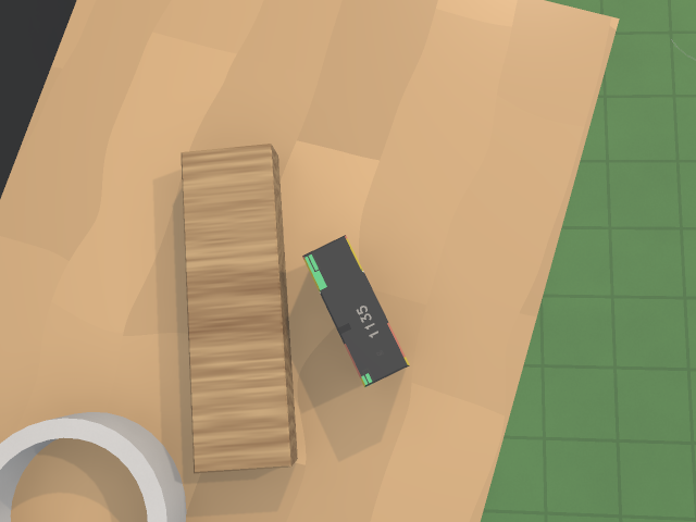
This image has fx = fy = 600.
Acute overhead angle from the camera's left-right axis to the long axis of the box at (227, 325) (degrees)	86
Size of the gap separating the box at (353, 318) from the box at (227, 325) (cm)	1.2
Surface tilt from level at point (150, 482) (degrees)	1
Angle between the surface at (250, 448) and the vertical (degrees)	90
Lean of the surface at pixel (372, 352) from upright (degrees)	90
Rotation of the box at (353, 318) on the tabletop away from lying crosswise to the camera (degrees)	64
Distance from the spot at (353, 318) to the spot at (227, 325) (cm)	5.8
